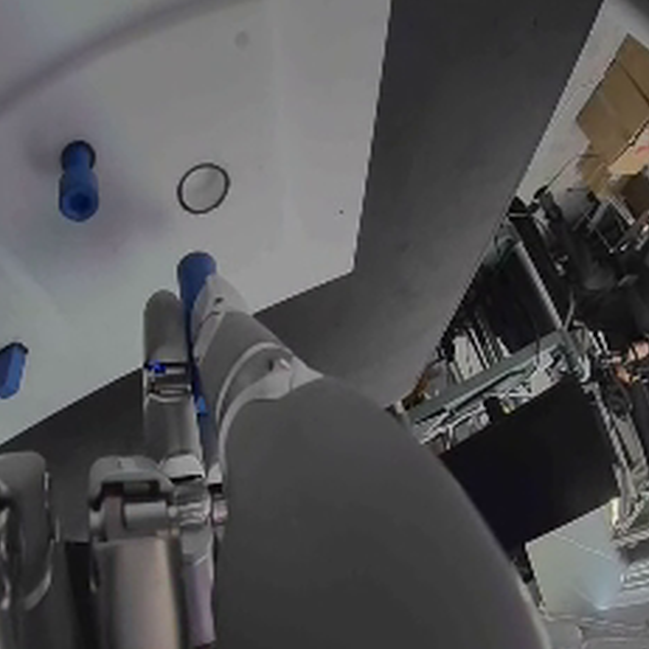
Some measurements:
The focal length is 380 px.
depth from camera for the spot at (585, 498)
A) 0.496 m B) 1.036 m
B)
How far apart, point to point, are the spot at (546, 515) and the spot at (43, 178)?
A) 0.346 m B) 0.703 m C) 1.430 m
C)
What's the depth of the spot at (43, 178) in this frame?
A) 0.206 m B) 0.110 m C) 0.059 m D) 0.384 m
B)
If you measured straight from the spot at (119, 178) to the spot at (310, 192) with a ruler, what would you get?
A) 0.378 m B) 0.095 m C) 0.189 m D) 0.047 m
B)
